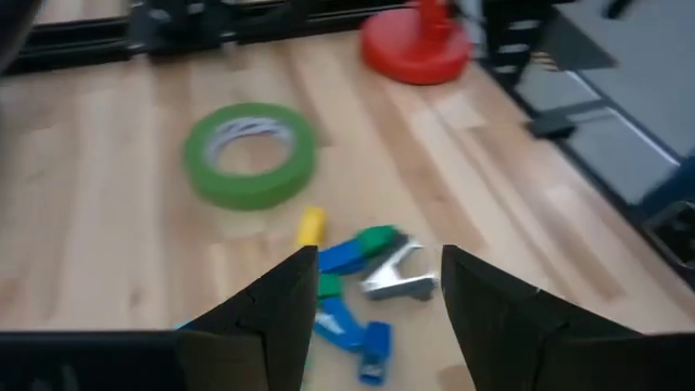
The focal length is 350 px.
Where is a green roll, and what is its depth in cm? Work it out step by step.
Location: (232, 190)
Opposite edges: (184, 156), (314, 156)
Size in the image = 314 − 184 = 130 px
Physical size ≈ 11.5 cm
Depth = focal length × physical size / size in the image = 350 × 11.5 / 130 = 31.0 cm
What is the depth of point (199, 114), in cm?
38.1
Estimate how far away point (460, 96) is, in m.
0.428
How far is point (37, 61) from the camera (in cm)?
40.0
